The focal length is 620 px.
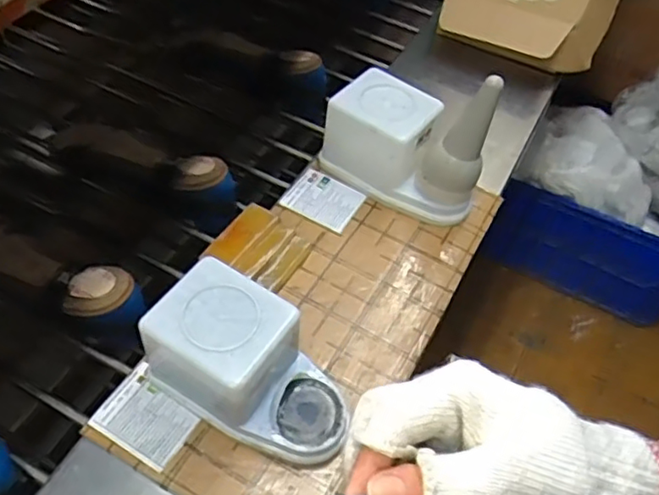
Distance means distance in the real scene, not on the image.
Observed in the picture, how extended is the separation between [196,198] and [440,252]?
304mm

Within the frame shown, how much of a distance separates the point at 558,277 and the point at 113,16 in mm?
1268

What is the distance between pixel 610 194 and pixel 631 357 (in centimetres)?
46.8

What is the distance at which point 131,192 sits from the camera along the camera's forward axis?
774 mm

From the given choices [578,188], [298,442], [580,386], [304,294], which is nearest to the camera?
[298,442]

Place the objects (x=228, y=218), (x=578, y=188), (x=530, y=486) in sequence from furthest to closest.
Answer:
(x=578, y=188) > (x=228, y=218) > (x=530, y=486)

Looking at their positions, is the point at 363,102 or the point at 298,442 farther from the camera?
the point at 363,102

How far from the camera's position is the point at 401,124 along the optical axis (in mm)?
709

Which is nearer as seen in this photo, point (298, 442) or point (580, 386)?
point (298, 442)

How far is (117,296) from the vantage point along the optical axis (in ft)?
2.036

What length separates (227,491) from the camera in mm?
541

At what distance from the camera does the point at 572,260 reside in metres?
1.624

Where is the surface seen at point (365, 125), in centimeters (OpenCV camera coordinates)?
(4.1, -14.1, 71.1)

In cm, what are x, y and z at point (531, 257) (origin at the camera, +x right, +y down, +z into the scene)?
(54.3, 2.6, 165.9)

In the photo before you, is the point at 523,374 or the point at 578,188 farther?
the point at 523,374

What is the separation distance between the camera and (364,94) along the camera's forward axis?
2.401 ft

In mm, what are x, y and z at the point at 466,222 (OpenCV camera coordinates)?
(170, -31, 765)

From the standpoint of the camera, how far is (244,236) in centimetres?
67.7

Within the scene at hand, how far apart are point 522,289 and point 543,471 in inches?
59.59

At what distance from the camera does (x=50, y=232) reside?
990mm

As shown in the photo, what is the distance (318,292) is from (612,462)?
437 mm

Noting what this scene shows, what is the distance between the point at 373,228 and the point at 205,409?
299mm

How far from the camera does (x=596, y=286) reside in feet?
5.459
